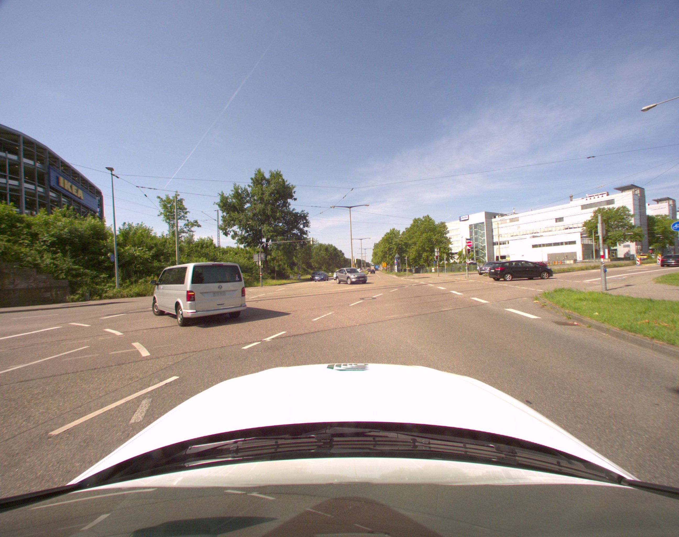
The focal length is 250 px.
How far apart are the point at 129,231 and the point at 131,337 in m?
28.7

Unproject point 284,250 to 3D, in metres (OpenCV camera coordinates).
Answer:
(-10.30, -2.81, 43.91)

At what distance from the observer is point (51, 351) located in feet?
19.1

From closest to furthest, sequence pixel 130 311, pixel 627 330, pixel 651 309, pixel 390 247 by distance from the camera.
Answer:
pixel 627 330, pixel 651 309, pixel 130 311, pixel 390 247

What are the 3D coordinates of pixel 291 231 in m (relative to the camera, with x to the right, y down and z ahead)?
(-10.91, -7.16, 52.81)

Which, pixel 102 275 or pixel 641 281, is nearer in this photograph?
pixel 641 281

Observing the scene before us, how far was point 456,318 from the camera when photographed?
7.16 meters

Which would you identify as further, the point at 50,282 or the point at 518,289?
the point at 50,282

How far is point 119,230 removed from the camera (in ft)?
83.2

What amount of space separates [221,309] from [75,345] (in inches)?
131

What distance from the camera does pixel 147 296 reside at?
20.9 m

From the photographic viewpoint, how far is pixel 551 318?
22.7 ft

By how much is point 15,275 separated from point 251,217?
2945 centimetres

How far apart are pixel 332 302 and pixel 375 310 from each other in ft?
10.9

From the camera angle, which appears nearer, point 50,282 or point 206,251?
point 50,282

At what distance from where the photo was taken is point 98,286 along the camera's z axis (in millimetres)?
19987

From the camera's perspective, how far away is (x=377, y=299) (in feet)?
40.4

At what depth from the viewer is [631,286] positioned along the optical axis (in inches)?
481

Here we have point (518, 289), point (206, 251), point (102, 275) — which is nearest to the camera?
point (518, 289)

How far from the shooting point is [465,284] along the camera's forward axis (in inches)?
729

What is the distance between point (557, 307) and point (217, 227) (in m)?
50.4

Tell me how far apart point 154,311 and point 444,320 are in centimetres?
1290

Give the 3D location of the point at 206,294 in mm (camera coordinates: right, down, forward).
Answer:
(-4051, 801, 7465)
